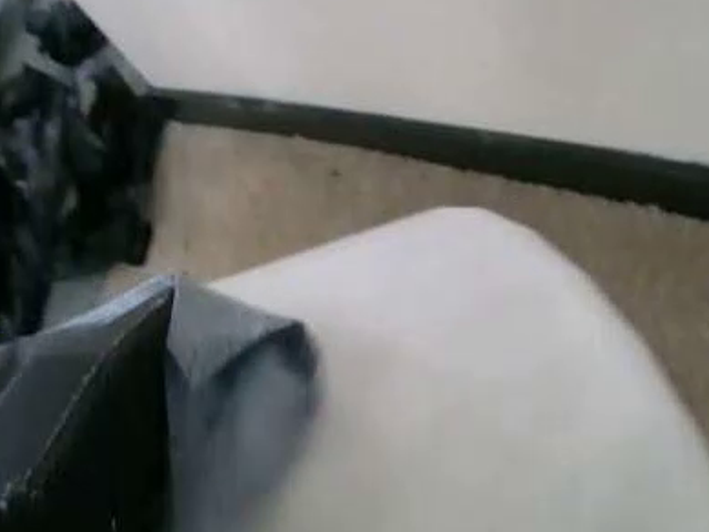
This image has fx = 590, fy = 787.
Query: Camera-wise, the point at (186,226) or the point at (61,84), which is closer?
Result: the point at (186,226)
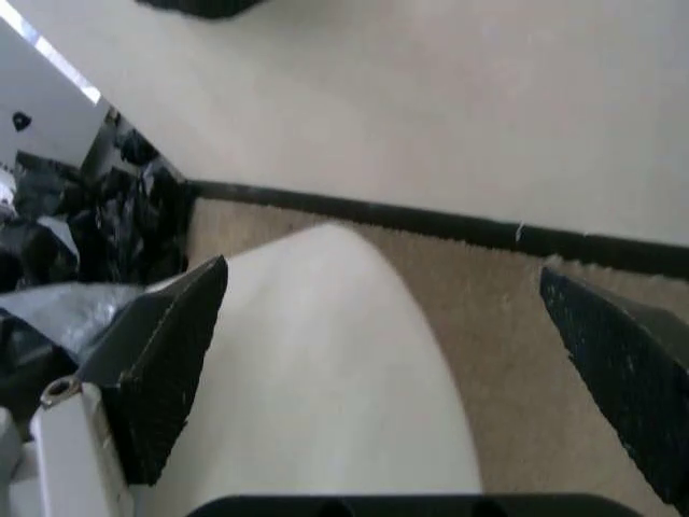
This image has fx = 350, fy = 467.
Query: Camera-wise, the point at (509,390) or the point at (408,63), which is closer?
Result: the point at (408,63)
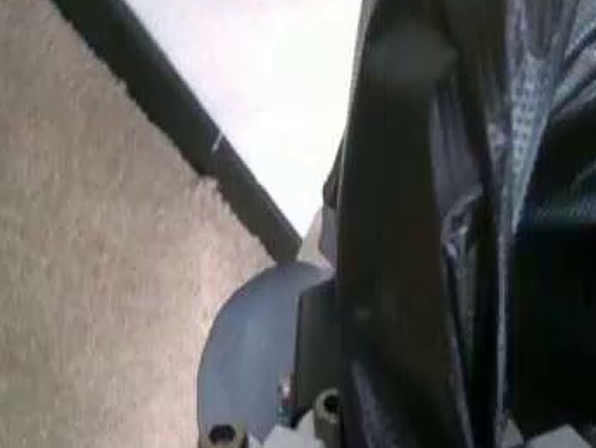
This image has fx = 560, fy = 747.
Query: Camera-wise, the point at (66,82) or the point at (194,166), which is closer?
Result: the point at (66,82)
